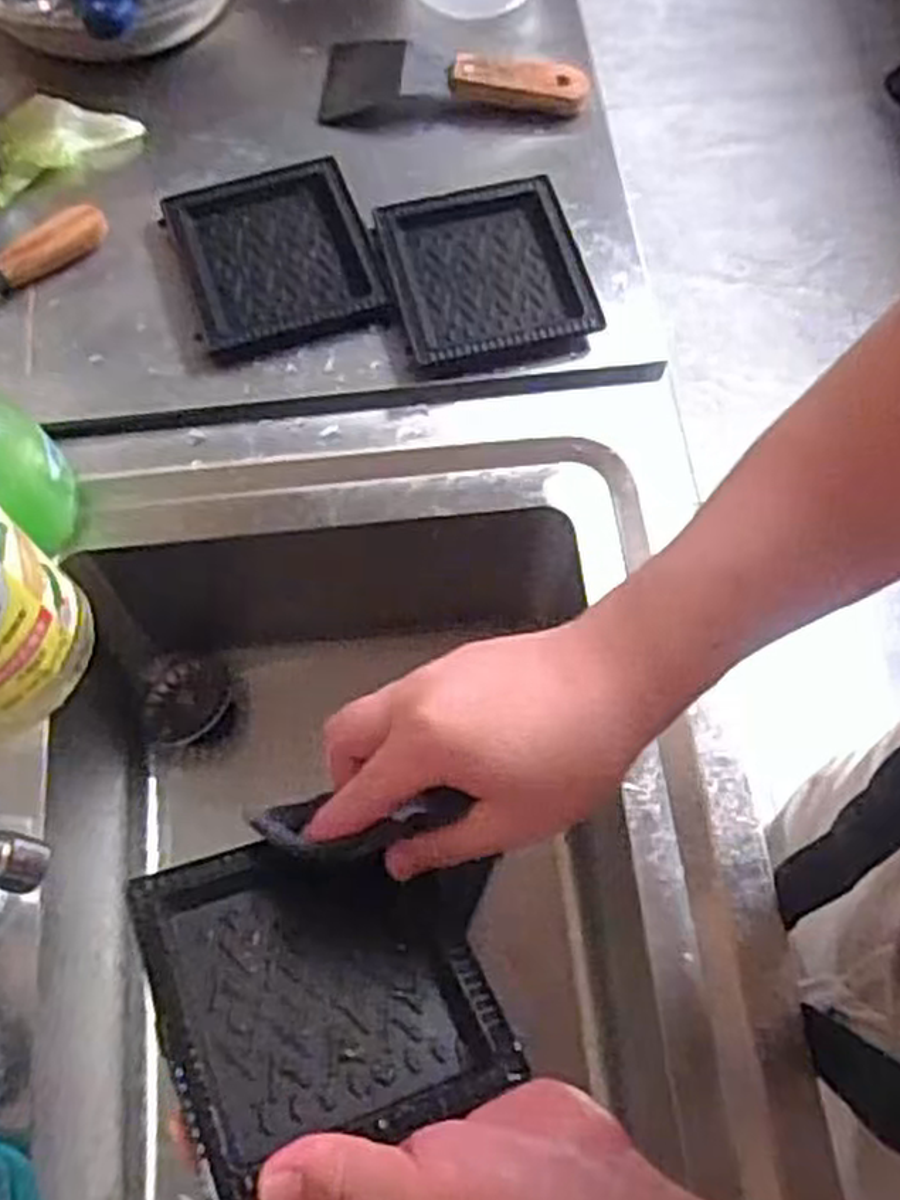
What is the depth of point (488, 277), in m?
0.687
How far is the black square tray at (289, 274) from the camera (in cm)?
69.9
